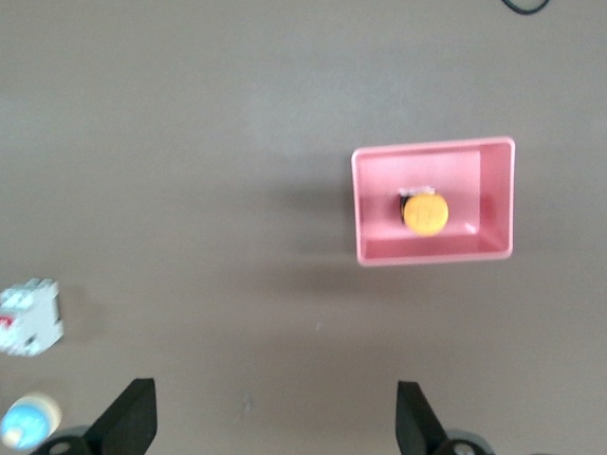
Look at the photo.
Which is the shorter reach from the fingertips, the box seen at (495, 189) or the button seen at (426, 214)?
The button sits closer.

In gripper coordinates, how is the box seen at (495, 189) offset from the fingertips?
The gripper should go 201 mm to the right, 84 mm up and 251 mm forward.

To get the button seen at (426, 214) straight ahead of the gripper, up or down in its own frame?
The gripper should go up.

